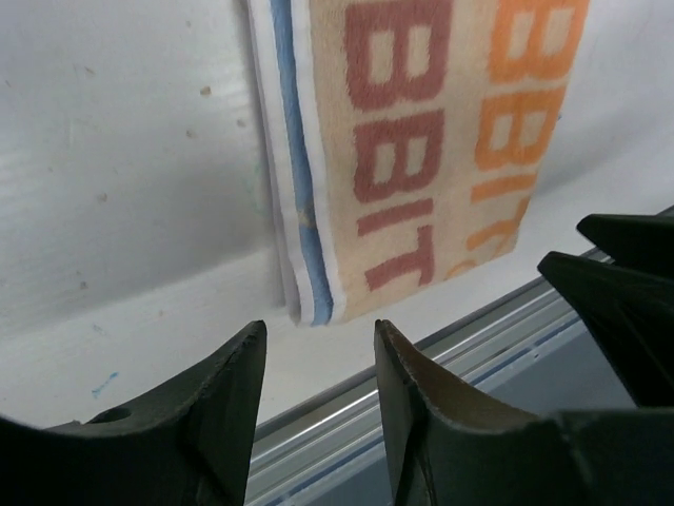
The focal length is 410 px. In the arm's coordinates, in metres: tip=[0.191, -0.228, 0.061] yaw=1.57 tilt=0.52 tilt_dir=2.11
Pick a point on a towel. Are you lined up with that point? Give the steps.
Towel: at (419, 104)
Going straight down, the gripper lands at: (275, 255)
Error right in the image ≈ 0.056 m
Error up in the image ≈ 0.065 m
Image right, in the arm's axes = (cos(yaw), sin(yaw)) = (cos(1.57), sin(1.57)) = (0.001, 1.000)
Image up, in the arm's axes = (-sin(yaw), cos(yaw)) = (-1.000, 0.001)
Move = error right × image right + error up × image up = 0.056 × (0.001, 1.000) + 0.065 × (-1.000, 0.001) = (-0.065, 0.056) m
Goal = tip + move = (0.191, -0.228) + (-0.065, 0.056) = (0.126, -0.172) m
Distance to move = √((-0.065)² + 0.056²) = 0.086 m
Lined up (within 0.02 m)? 0.086 ≥ 0.02, so no
